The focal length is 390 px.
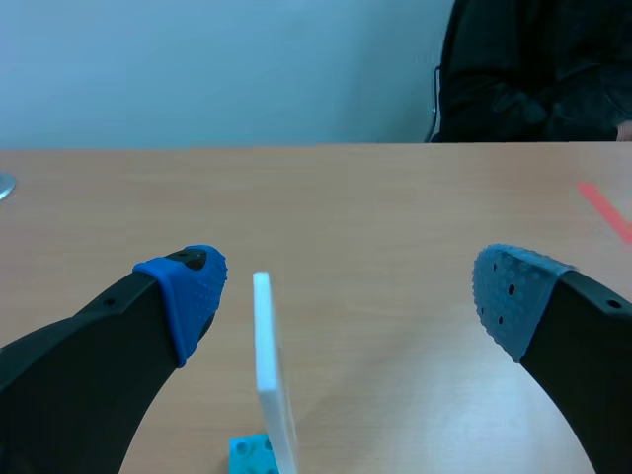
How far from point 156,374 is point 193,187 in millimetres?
376

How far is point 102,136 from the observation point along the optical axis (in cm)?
80.8

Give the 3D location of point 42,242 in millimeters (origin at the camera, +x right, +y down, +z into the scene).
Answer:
(-272, -2, 378)

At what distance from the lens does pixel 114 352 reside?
0.075 m

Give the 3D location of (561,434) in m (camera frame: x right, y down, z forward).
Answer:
(0.151, 0.119, 0.240)

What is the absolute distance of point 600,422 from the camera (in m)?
0.078

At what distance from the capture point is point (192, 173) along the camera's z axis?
1.498 ft

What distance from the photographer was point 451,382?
0.872 feet

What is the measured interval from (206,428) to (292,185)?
265mm

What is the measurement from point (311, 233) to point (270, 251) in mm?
44

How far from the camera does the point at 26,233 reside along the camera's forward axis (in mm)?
388

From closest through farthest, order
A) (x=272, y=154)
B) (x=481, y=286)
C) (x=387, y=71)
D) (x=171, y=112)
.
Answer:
(x=481, y=286)
(x=272, y=154)
(x=171, y=112)
(x=387, y=71)

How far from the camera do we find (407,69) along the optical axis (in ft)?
3.102

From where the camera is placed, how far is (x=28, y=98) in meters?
0.719

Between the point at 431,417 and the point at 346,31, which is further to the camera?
the point at 346,31

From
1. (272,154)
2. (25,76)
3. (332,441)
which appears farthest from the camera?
(25,76)

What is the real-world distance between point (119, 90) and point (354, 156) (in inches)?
21.99

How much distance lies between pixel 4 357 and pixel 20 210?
1.475 ft

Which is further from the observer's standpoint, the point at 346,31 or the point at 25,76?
the point at 346,31

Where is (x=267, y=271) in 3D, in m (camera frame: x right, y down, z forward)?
(-0.046, 0.023, 0.344)

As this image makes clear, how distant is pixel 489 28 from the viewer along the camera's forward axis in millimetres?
745

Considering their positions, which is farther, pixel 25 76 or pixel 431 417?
pixel 25 76

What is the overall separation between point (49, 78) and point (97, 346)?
84.9cm
